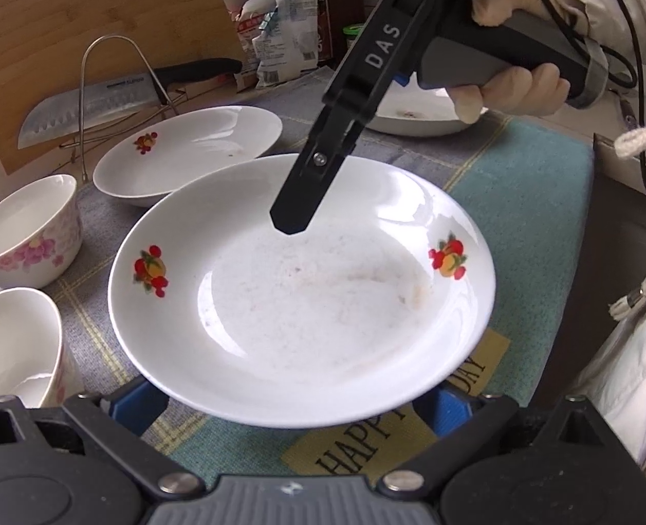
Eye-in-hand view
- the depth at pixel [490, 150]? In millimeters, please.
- roughly 344 mm
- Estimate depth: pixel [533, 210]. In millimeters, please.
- roughly 270 mm
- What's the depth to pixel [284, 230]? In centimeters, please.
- roughly 15.7 cm
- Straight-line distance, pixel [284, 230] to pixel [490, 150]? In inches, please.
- roughly 11.0 in
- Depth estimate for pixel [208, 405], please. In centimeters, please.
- roughly 10.9 cm
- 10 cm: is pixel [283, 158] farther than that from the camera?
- yep
